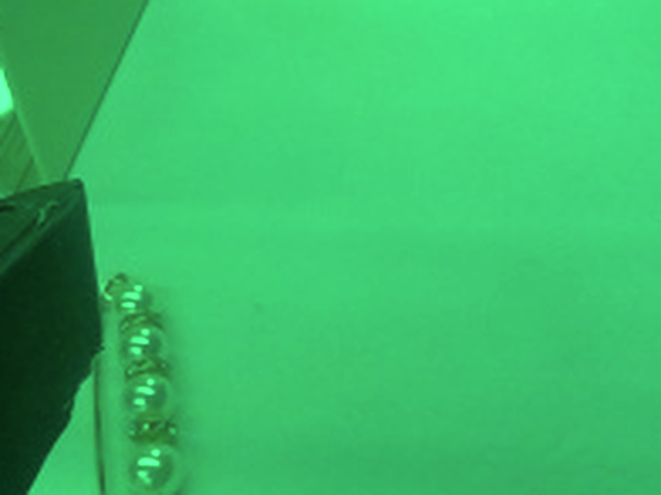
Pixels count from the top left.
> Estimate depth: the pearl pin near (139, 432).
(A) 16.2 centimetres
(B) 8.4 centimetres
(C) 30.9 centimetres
(A)
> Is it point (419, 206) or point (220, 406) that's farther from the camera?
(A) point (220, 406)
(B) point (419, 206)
(B)
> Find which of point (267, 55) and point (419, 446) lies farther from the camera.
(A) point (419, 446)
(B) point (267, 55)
(B)
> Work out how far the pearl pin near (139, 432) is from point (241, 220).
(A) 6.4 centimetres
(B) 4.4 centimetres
(A)
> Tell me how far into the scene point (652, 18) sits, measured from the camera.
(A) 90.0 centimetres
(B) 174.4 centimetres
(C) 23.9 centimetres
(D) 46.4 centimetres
(C)
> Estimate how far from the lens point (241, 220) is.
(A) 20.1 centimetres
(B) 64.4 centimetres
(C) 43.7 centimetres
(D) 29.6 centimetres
(A)
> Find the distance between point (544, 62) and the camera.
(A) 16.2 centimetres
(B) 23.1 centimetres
(B)
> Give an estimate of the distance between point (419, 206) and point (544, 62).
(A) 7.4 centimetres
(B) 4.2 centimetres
(A)
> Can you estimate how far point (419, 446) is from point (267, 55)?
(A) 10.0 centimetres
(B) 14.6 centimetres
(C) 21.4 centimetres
(B)
